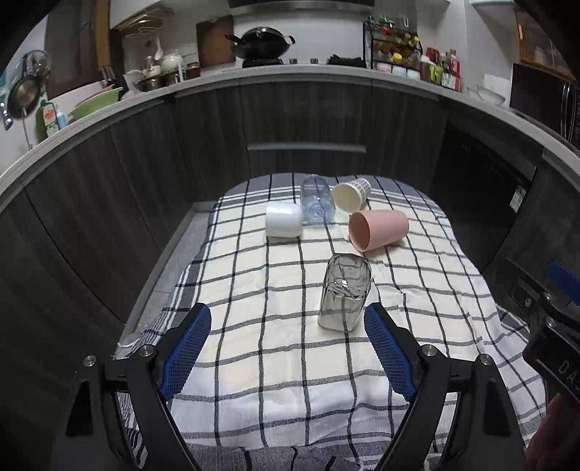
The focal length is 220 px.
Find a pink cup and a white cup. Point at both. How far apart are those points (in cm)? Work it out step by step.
Pink cup: at (371, 229), depth ≈ 34.9 cm
White cup: at (282, 216), depth ≈ 38.7 cm
Gap across the image ≈ 14.9 cm
Depth gap = 38.7 − 34.9 = 3.8 cm
Straight-line distance = √(gap across the image² + depth gap²) = √(14.9² + 3.8²) = 15.4 cm
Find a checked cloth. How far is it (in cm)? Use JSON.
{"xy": [272, 378], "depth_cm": 24.0}
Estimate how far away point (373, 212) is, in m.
0.370
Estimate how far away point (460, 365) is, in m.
0.058
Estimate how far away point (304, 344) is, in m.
0.274
